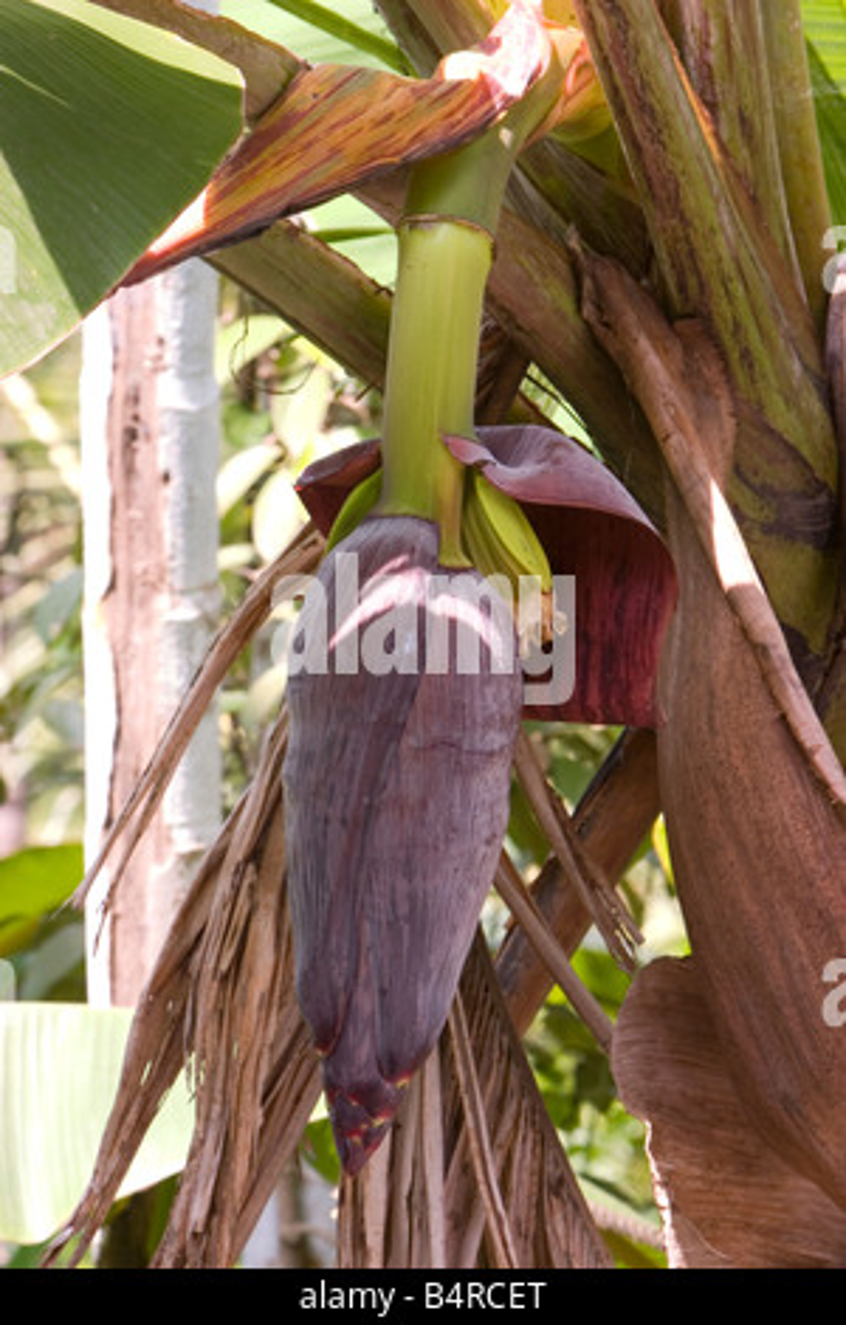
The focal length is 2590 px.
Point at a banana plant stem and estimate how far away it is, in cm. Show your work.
Pixel: (444, 317)
Endpoints: (410, 514), (556, 69)
Span in the image = sqrt((556 - 410)^2 + (514 - 69)^2) = 468 px
Real span ≈ 20.5 cm
Distance = focal length * real span / span in the image = 2590 * 20.5 / 468 = 113.5 cm
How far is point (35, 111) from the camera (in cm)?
105.7
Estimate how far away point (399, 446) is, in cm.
113.6
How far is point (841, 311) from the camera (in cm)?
141.3
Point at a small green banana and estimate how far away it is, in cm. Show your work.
Pixel: (509, 556)
Endpoints: (472, 469), (548, 638)
Span in the image = sqrt((548 - 472)^2 + (638 - 469)^2) = 185 px
Real span ≈ 8.2 cm
Distance = focal length * real span / span in the image = 2590 * 8.2 / 185 = 114.8 cm
